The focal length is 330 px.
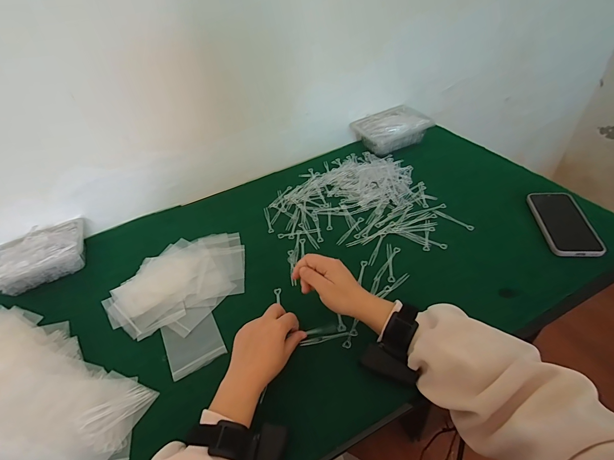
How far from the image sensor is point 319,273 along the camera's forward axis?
45.6cm

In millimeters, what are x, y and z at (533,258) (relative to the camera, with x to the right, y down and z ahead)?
(383, 49, 540)

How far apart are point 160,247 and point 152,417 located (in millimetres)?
323

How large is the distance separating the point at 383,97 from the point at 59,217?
0.81 metres

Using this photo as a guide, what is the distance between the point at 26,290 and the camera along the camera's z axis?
2.057ft

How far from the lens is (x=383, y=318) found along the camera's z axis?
1.381ft

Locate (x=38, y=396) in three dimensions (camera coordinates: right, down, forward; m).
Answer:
(-0.345, 0.214, 0.426)

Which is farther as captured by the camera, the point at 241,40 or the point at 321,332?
the point at 241,40

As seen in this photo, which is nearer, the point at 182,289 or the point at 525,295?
the point at 525,295

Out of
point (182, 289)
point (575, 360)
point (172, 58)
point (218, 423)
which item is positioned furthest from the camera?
point (575, 360)

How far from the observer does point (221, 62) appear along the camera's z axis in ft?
2.51

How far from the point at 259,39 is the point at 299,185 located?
0.34 m

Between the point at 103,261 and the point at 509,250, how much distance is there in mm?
759

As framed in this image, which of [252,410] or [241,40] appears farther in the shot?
[241,40]

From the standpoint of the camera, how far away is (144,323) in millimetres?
537

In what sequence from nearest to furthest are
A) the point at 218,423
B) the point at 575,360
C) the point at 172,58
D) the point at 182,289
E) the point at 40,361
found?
the point at 218,423, the point at 40,361, the point at 182,289, the point at 172,58, the point at 575,360

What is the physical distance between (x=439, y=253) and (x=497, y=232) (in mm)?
119

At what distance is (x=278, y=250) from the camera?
625 millimetres

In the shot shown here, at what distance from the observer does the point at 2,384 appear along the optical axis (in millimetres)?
427

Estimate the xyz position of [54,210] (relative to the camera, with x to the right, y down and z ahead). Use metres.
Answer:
(-0.519, -0.039, 0.696)

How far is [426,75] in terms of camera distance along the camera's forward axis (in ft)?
2.83

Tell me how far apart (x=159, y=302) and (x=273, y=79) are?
22.04 inches

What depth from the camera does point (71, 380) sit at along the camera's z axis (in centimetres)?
45.2
